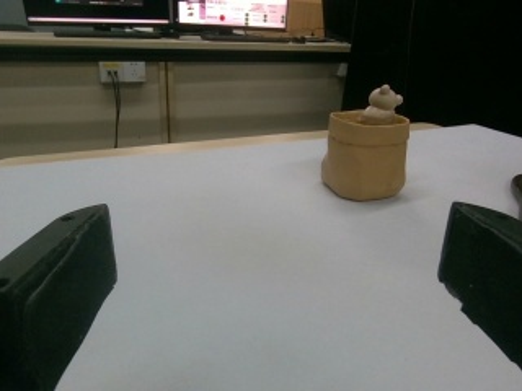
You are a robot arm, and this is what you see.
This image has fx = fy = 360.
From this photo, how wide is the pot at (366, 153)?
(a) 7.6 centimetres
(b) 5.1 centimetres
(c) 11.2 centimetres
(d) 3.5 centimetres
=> a
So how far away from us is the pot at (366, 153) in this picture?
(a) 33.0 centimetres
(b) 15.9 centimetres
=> a
